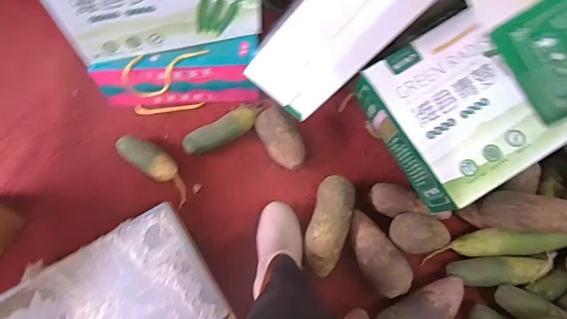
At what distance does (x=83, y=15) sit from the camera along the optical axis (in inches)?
27.12

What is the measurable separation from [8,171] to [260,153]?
53.4cm

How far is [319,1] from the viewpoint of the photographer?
0.638 meters

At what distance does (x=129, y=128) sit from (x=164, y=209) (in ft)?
0.919

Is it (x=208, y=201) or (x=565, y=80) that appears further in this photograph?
(x=208, y=201)

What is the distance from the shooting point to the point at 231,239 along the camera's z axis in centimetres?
81.6

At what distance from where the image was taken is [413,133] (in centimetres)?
64.8

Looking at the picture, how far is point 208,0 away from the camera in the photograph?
0.737 meters

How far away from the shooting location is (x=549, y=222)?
2.323 feet

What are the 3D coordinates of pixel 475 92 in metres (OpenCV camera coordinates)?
(0.321, -0.111, 0.668)

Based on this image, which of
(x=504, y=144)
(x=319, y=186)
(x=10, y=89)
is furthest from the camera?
(x=10, y=89)

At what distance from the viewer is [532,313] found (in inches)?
27.53

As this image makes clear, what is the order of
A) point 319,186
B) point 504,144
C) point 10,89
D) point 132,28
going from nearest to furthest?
point 504,144 < point 132,28 < point 319,186 < point 10,89

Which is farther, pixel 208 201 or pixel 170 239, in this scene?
pixel 208 201

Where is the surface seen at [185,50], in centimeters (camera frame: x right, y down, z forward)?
(-19.7, -21.9, 80.2)

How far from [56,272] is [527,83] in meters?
0.733

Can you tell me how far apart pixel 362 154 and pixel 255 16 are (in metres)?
0.372

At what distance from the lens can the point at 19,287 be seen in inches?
26.02

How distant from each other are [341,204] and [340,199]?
0.012 meters

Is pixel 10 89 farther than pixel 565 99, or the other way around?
pixel 10 89

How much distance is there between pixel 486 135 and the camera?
64.7 cm

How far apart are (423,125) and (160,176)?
20.22 inches

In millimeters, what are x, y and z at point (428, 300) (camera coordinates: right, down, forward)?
(257, 250, 709)
